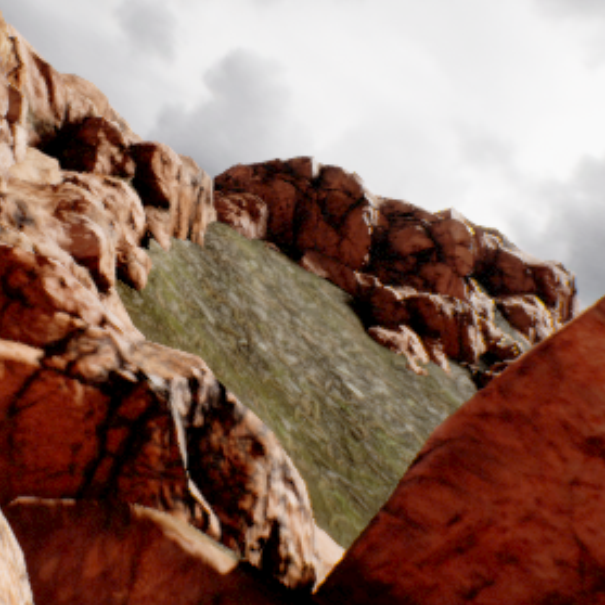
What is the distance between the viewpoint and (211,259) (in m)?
49.8

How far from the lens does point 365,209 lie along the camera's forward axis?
70.8m

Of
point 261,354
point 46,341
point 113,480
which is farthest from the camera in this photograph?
point 261,354

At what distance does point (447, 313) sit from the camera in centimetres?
6709

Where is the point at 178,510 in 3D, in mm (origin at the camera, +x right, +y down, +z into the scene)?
(-2749, 4362, 15525)

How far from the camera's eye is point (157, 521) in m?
12.9

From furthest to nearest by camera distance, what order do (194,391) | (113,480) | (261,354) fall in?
(261,354) > (194,391) > (113,480)

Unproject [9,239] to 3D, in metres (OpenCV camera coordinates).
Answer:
(-11.63, -2.47, 26.11)

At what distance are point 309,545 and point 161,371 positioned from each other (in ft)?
19.6

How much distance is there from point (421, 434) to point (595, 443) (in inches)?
1207

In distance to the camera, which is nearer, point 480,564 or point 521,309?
point 480,564

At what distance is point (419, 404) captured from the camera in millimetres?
53410

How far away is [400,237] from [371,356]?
26.4 meters

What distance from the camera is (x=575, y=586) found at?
16845 millimetres

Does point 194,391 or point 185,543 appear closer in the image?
point 185,543

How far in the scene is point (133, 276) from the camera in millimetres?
36662

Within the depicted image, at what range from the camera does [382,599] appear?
644 inches

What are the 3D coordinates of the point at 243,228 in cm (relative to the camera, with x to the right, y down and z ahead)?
(-540, -672, 6141)

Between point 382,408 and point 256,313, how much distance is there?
10.1 meters

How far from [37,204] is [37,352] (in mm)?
17062

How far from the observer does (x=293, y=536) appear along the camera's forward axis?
18301mm

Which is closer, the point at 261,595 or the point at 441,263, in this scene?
the point at 261,595

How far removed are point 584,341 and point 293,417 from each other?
73.8 feet
